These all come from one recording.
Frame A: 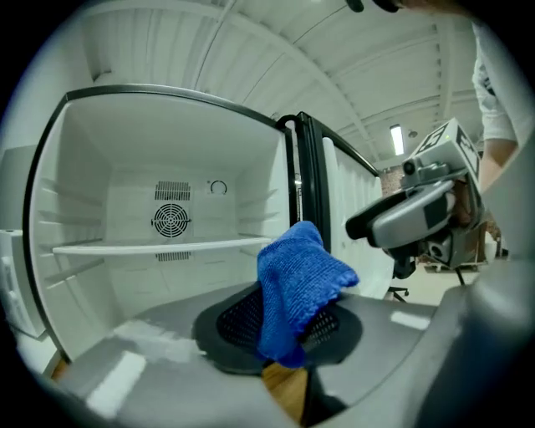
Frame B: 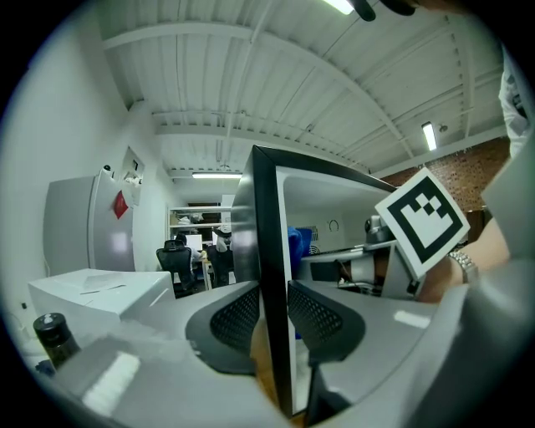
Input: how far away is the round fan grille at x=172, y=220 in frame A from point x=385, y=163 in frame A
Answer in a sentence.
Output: The straight-line distance between point x=385, y=163 in frame A and the round fan grille at x=172, y=220 in frame A is 413.2 cm.
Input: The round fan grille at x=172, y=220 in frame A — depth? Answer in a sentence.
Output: The round fan grille at x=172, y=220 in frame A is at a depth of 25.4 cm.
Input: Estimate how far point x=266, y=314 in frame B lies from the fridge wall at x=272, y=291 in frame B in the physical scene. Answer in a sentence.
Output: In the real scene, the fridge wall at x=272, y=291 in frame B and point x=266, y=314 in frame B are separated by 2.1 cm, point to point.
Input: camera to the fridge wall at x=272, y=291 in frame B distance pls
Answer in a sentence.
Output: Along the camera's viewing axis, the fridge wall at x=272, y=291 in frame B is 9.8 cm out.
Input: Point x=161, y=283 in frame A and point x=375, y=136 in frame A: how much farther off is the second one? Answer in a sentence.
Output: The depth offset of point x=375, y=136 in frame A relative to point x=161, y=283 in frame A is 169.9 cm.
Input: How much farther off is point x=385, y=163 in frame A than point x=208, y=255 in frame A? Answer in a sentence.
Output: From the viewpoint, point x=385, y=163 in frame A is farther than point x=208, y=255 in frame A by approximately 215.6 cm.
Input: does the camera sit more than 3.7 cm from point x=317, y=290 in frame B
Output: yes
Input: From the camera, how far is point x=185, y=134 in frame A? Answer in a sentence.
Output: The distance from the camera to point x=185, y=134 in frame A is 17.4 cm.
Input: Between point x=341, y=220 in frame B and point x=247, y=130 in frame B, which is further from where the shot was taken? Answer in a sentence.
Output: Between point x=247, y=130 in frame B and point x=341, y=220 in frame B, the one lying at greater depth is point x=247, y=130 in frame B.
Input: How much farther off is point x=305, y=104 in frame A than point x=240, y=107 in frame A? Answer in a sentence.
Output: The difference in camera distance, point x=305, y=104 in frame A minus point x=240, y=107 in frame A, is 139.2 cm.
